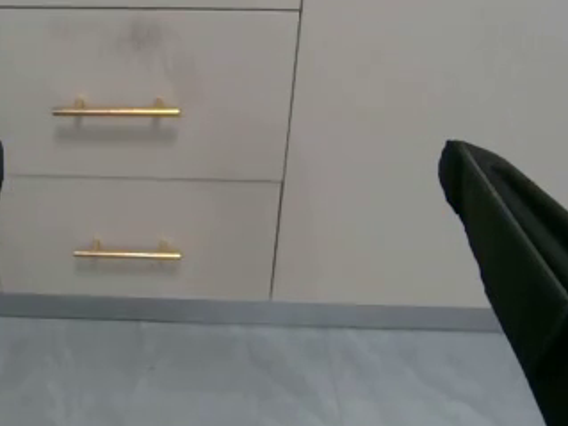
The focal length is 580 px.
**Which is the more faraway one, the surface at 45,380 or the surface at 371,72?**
The surface at 45,380

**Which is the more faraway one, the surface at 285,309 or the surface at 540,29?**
The surface at 285,309

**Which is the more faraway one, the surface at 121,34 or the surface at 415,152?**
The surface at 415,152

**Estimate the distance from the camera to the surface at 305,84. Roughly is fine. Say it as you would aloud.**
Twenty-nine inches

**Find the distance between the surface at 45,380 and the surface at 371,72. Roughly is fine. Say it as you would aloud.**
Twenty-six inches

